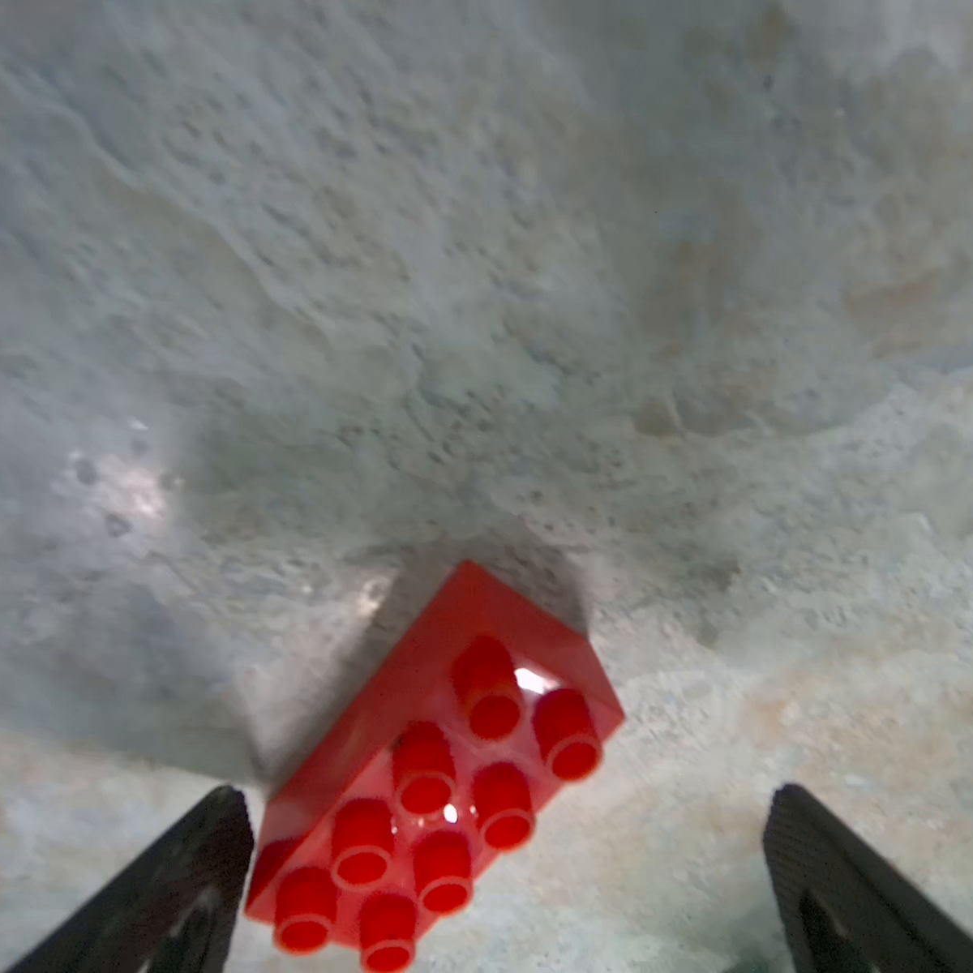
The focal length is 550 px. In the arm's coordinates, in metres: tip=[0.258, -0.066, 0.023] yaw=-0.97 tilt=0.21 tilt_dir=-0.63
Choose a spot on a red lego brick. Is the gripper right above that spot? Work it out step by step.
Red lego brick: pixel (436, 774)
Spot straight below the gripper: (507, 806)
Offset right in the picture ≈ -0.012 m
Offset up in the picture ≈ 0.019 m
Picture right, in the arm's axes = (cos(yaw), sin(yaw)) = (cos(-0.97), sin(-0.97)) = (0.565, -0.825)
Picture up, in the arm's axes = (-sin(yaw), cos(yaw)) = (0.825, 0.565)
Move = offset right · picture right + offset up · picture up = -0.012 · (0.565, -0.825) + 0.019 · (0.825, 0.565) = (0.009, 0.021) m
New position = tip + move = (0.258, -0.066) + (0.009, 0.021) = (0.267, -0.045) m
Length of the move = √(0.009² + 0.021²) = 0.023 m
Lined up (within 0.02 m)? 0.023 ≥ 0.02, so no
